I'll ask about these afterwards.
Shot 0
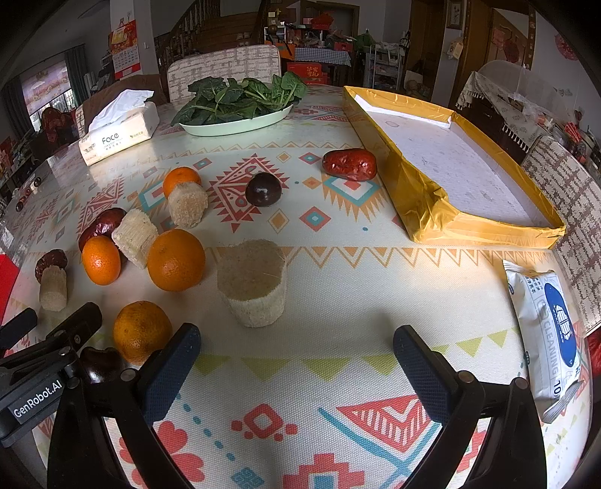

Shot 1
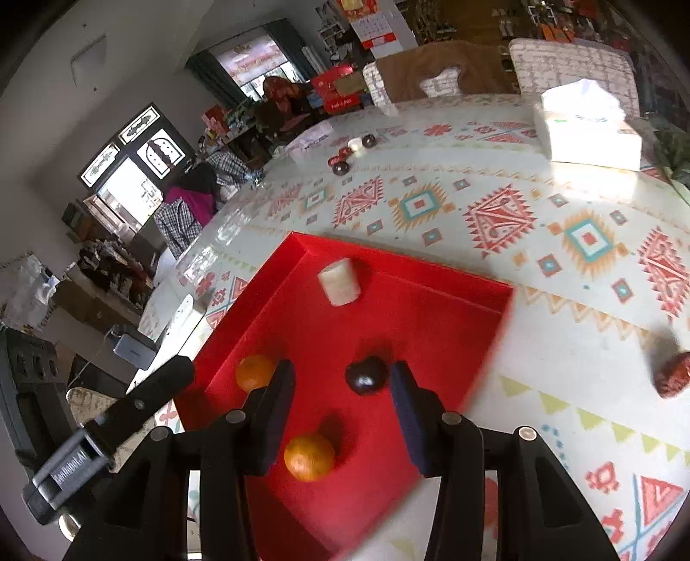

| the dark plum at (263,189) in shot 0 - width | 25 mm |
